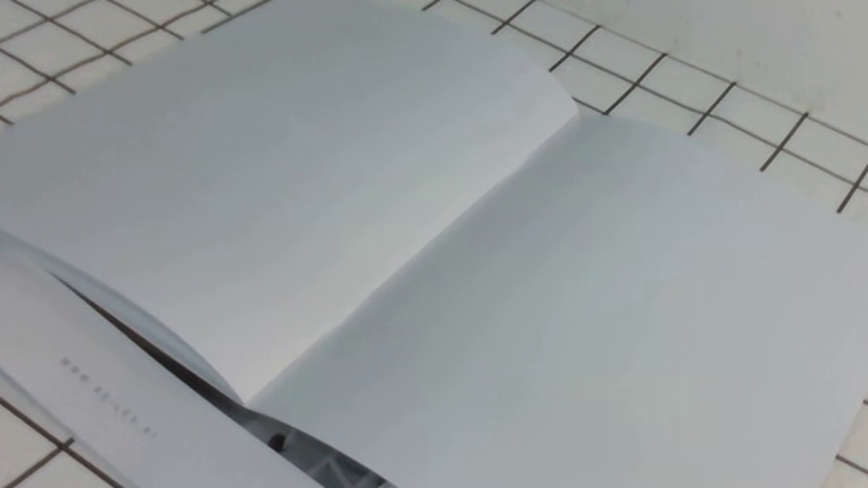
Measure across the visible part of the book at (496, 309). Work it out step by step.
Physical span ~ 41.7 cm
Edge pixels: (94, 87), (818, 487)
Span in the image = sqrt((818 - 94)**2 + (487 - 87)**2) = 827 px
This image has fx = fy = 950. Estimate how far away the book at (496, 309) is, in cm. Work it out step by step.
Distance from the camera = focal length * physical span / span in the image = 950 * 41.7 / 827 = 47.9 cm
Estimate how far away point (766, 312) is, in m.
0.47
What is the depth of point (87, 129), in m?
0.49
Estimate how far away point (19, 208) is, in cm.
44.3
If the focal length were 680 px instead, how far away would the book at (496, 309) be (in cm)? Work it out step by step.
Distance from the camera = focal length * physical span / span in the image = 680 * 41.7 / 827 = 34.3 cm
